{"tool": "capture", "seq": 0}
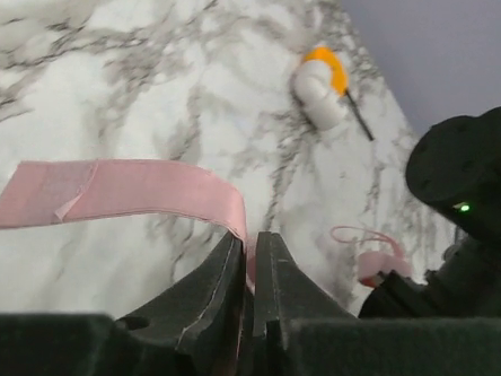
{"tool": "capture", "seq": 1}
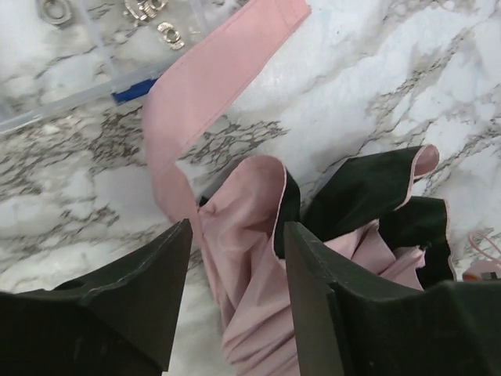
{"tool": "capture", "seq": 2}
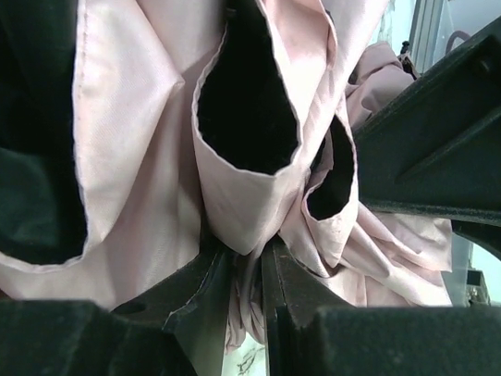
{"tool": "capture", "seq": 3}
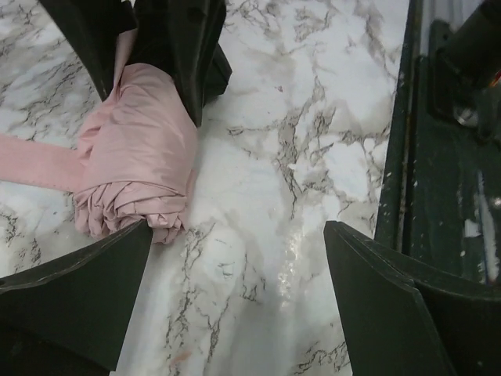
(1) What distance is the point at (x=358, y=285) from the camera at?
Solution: 10.6 centimeters
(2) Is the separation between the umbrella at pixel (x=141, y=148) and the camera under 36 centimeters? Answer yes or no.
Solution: yes
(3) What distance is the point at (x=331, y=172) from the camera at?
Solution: 23.5 centimeters
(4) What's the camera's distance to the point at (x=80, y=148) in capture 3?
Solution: 18.0 centimeters
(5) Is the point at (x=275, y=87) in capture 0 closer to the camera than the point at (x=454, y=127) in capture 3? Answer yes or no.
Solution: no
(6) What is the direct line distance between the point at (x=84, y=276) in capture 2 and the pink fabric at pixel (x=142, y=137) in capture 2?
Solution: 4.4 centimeters
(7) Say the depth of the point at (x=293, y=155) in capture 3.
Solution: 23.5 centimeters
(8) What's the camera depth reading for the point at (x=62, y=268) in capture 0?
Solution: 23.0 centimeters
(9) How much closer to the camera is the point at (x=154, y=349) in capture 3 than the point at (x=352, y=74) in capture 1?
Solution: 7.6 centimeters
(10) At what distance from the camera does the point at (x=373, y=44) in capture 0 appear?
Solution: 65.2 centimeters
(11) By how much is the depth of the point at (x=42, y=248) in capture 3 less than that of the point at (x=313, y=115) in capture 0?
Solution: 27.6 centimeters
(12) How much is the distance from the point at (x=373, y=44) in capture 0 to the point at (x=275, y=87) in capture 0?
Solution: 30.3 centimeters
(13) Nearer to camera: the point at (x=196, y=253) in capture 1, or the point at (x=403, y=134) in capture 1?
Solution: the point at (x=196, y=253) in capture 1
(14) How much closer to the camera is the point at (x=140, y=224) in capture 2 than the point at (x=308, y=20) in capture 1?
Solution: 9.7 centimeters
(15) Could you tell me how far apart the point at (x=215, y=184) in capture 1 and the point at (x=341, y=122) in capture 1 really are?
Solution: 10.8 centimeters
